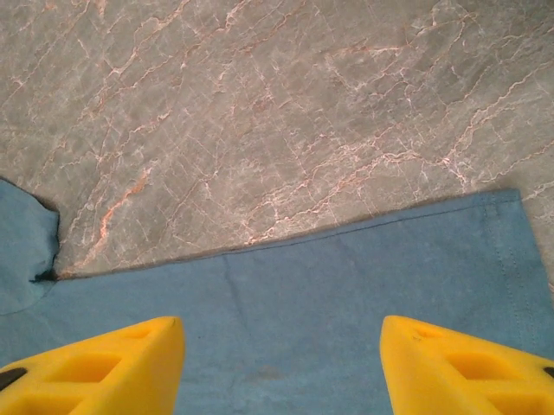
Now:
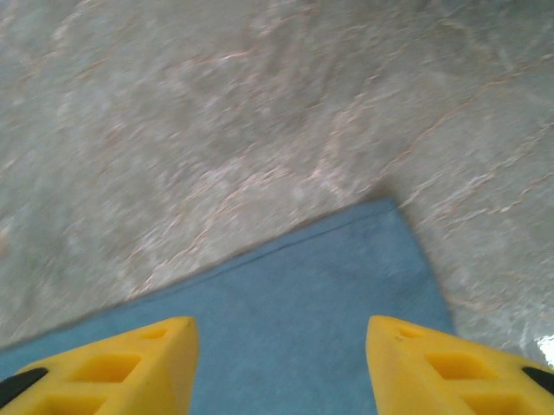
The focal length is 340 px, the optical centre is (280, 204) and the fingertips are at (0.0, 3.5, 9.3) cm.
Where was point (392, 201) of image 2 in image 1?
[515, 194]
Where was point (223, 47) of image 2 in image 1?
[380, 40]
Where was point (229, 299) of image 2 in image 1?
[341, 258]
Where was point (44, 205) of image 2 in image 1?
[187, 154]
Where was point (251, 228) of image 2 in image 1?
[374, 199]
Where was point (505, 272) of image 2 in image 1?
out of view
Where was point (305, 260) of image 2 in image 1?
[421, 234]
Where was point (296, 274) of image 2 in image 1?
[409, 245]
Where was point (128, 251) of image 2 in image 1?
[254, 204]
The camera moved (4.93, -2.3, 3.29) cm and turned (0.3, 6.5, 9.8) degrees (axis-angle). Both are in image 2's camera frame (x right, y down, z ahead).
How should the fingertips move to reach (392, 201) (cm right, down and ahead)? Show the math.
In image 1: (515, 194)
Lens distortion: small
Without the rotation = (515, 194) rotated by (-0.3, -6.5, -9.8) degrees = (458, 162)
Disparity in x = 458 - 392 = 66 px
Pixels from centre = 458 - 280 = 178 px
Depth = (focal length * move right - pixels from centre * move ahead) / disparity = (340 * 4.93 - 178 * 3.29) / 66 = (1676.2 - 585.62) / 66 = 1090.58 / 66 = 16.5 cm
Right of the camera = (x - centre x) * depth / focal length = (392 - 280) * 16.5 / 340 = 5.4 cm
Down from the camera = (y - centre y) * depth / focal length = (201 - 204) * 16.5 / 340 = -0.1 cm
Offset = (right, down, depth) - fingertips = (5.4, -0.1, 16.5) - (0.0, 3.5, 9.3) = (5.4, -3.6, 7.2) cm
Is that point where the fingertips would close? no
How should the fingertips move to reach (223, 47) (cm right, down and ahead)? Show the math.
In image 1: (380, 40)
Lens distortion: small
Without the rotation = (380, 40) rotated by (-0.3, -6.5, -9.8) degrees = (311, 35)
Disparity in x = 311 - 223 = 88 px
Pixels from centre = 311 - 280 = 31 px
Depth = (focal length * move right - pixels from centre * move ahead) / disparity = (340 * 4.93 - 31 * 3.29) / 88 = (1676.2 - 101.99) / 88 = 1574.21 / 88 = 17.9 cm
Right of the camera = (x - centre x) * depth / focal length = (223 - 280) * 17.9 / 340 = -3.0 cm
Down from the camera = (y - centre y) * depth / focal length = (47 - 204) * 17.9 / 340 = -8.3 cm
Offset = (right, down, depth) - fingertips = (-3.0, -8.3, 17.9) - (0.0, 3.5, 9.3) = (-3.0, -11.8, 8.6) cm
Is that point where the fingertips would close? no
